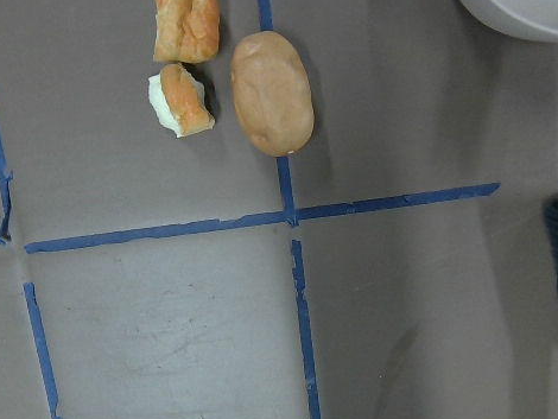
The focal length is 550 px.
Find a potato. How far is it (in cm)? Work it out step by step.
Pixel: (268, 77)
Endpoints: (261, 32), (281, 155)
Size in the image = √((281 - 261)² + (155 - 32)²) = 125 px
Physical size ≈ 9.2 cm
Depth = focal length · physical size / size in the image = 550 · 9.2 / 125 = 40.5 cm
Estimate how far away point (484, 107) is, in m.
0.47
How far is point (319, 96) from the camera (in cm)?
46.1
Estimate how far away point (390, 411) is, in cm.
51.9
